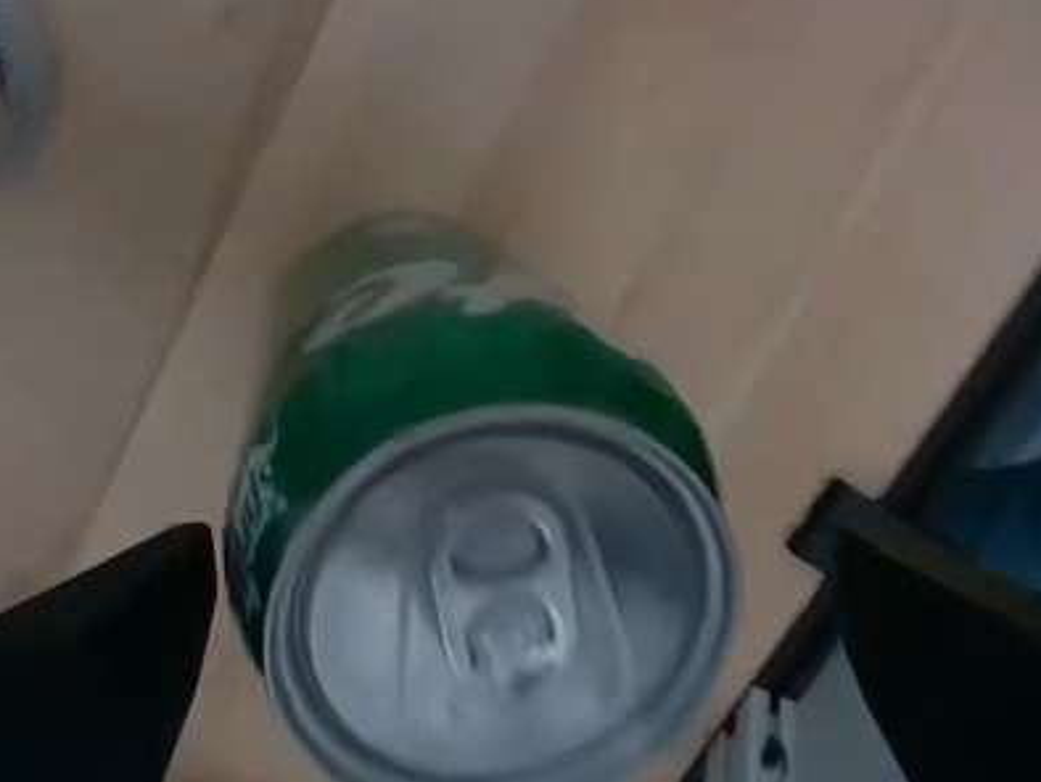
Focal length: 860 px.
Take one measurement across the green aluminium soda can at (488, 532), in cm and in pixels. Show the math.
Actual size: about 6.2 cm
Edge pixels: (242, 469), (738, 596)
Size in pixels = sqrt((738 - 242)^2 + (596 - 469)^2) = 512 px
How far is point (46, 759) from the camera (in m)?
0.07
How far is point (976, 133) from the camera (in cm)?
22.1
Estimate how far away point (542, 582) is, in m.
0.09
